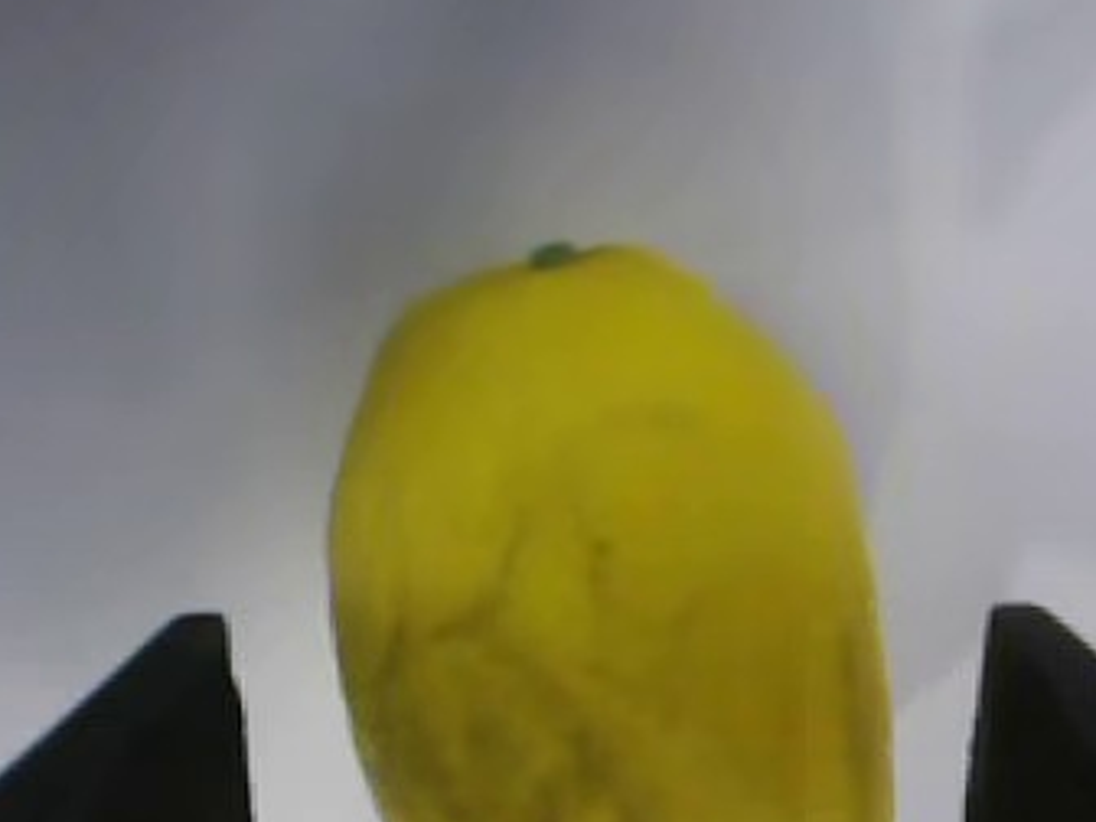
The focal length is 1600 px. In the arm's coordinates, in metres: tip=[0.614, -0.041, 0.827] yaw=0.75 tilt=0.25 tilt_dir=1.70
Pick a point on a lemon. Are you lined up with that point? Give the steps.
Lemon: pixel (608, 543)
Going straight down, the gripper lands at: (596, 699)
Offset right in the image ~ 0.002 m
Offset up in the image ~ 0.012 m
Image right, in the arm's axes = (cos(yaw), sin(yaw)) = (cos(0.75), sin(0.75)) = (0.732, 0.682)
Image up, in the arm's axes = (-sin(yaw), cos(yaw)) = (-0.682, 0.732)
Move = offset right * image right + offset up * image up = 0.002 * (0.732, 0.682) + 0.012 * (-0.682, 0.732) = (-0.007, 0.010) m
Goal = tip + move = (0.614, -0.041) + (-0.007, 0.010) = (0.607, -0.031) m
Length of the move = sqrt((-0.007)**2 + 0.010**2) = 0.012 m
Lined up (within 0.02 m)? 0.012 < 0.02, so yes
